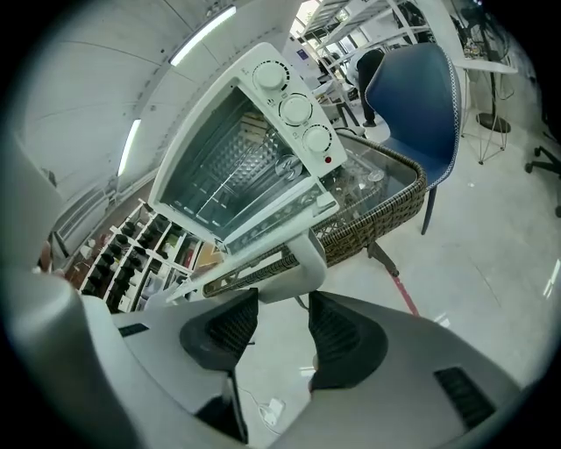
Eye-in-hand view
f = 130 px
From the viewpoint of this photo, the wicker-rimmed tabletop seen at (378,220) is 16.3 centimeters away.
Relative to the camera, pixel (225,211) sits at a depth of 44.9 centimeters.
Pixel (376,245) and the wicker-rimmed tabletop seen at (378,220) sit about 35.0 centimeters from each other.
